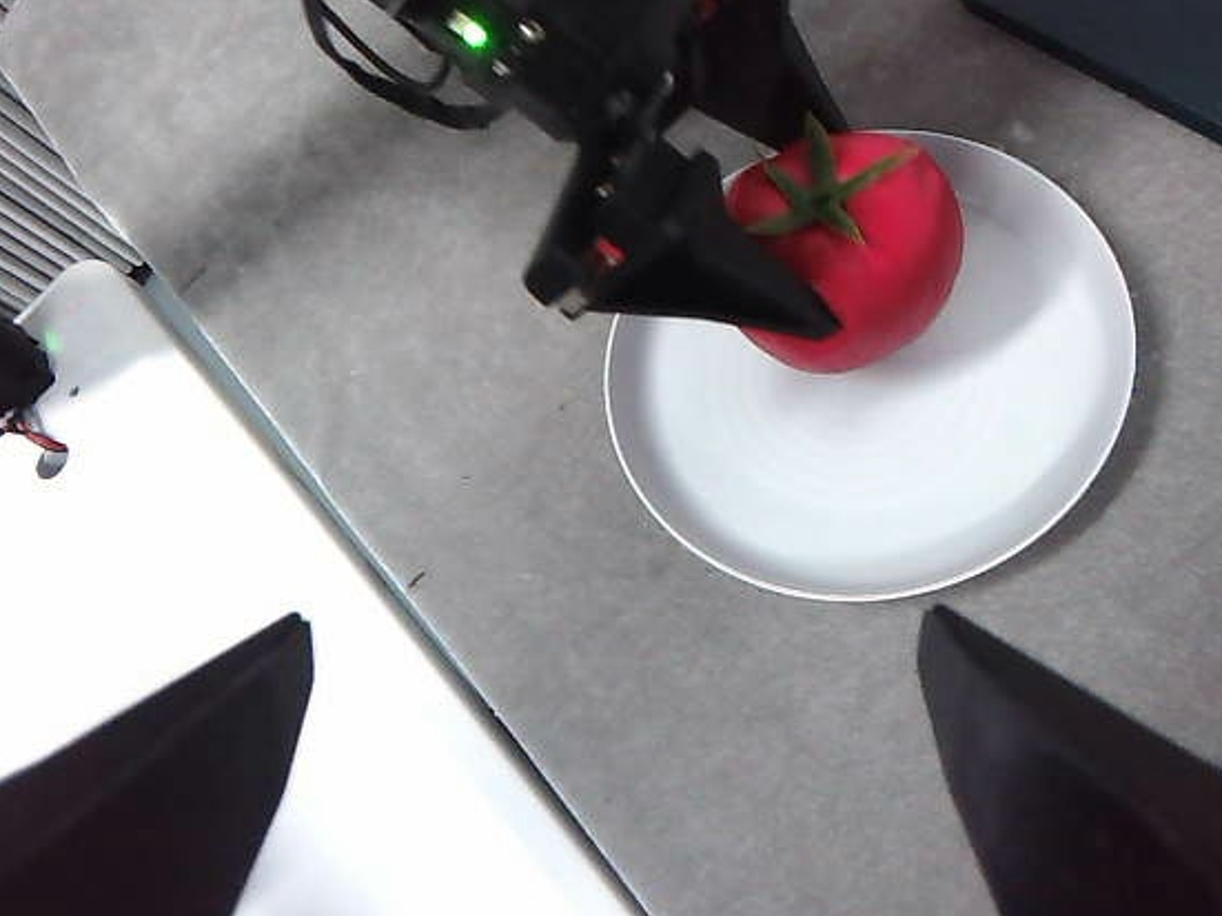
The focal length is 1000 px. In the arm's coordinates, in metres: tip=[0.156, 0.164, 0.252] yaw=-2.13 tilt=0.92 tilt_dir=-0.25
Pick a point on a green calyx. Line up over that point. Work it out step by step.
Green calyx: at (817, 202)
Going straight down, the gripper lands at: (883, 820)
Gap right in the picture ≈ 0.013 m (measured parallel to the ground, though from here the point appears left of the landing spot)
Gap up in the picture ≈ 0.170 m
Picture right, in the arm's axes = (cos(yaw), sin(yaw)) = (cos(-2.13), sin(-2.13)) = (-0.531, -0.848)
Picture up, in the arm's axes = (-sin(yaw), cos(yaw)) = (0.848, -0.531)
Move = gap right × picture right + gap up × picture up = 0.013 × (-0.531, -0.848) + 0.170 × (0.848, -0.531) = (0.137, -0.101) m
Target = tip + move = (0.156, 0.164) + (0.137, -0.101) = (0.293, 0.063) m
Length of the move = √(0.137² + (-0.101)²) = 0.170 m
Lined up before moving (within 0.02 m)? 0.170 ≥ 0.02, so no
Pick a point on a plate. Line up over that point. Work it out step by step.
Plate: at (892, 480)
Going straight down, the gripper lands at: (883, 820)
Gap right in the picture ≈ 0.018 m
Gap up in the picture ≈ 0.109 m
Picture right, in the arm's axes = (cos(yaw), sin(yaw)) = (cos(-2.13), sin(-2.13)) = (-0.531, -0.848)
Picture up, in the arm's axes = (-sin(yaw), cos(yaw)) = (0.848, -0.531)
Move = gap right × picture right + gap up × picture up = 0.018 × (-0.531, -0.848) + 0.109 × (0.848, -0.531) = (0.083, -0.073) m
Target = tip + move = (0.156, 0.164) + (0.083, -0.073) = (0.239, 0.091) m
Length of the move = √(0.083² + (-0.073)²) = 0.111 m
Lined up before moving (within 0.02 m)? 0.111 ≥ 0.02, so no
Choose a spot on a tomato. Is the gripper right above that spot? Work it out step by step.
Tomato: at (861, 216)
Going straight down, the gripper lands at: (883, 820)
Gap right in the picture ≈ 0.024 m (measured parallel to the ground, though from here the point appears left of the landing spot)
Gap up in the picture ≈ 0.166 m
Picture right, in the arm's axes = (cos(yaw), sin(yaw)) = (cos(-2.13), sin(-2.13)) = (-0.531, -0.848)
Picture up, in the arm's axes = (-sin(yaw), cos(yaw)) = (0.848, -0.531)
Move = gap right × picture right + gap up × picture up = 0.024 × (-0.531, -0.848) + 0.166 × (0.848, -0.531) = (0.128, -0.108) m
Target = tip + move = (0.156, 0.164) + (0.128, -0.108) = (0.284, 0.056) m
Length of the move = √(0.128² + (-0.108)²) = 0.167 m
Lined up (within 0.02 m)? 0.167 ≥ 0.02, so no
